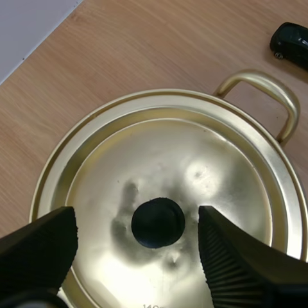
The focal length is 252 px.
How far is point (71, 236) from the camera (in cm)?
11.2
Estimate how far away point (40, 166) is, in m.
0.245
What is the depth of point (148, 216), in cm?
13.1
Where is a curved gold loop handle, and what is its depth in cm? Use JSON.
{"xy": [262, 86], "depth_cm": 14.5}
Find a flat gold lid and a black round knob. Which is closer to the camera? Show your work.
Flat gold lid: pixel (211, 173), depth ≈ 15.5 cm
Black round knob: pixel (158, 221), depth ≈ 13.1 cm
Depths: 13.1 < 15.5
Closer: black round knob
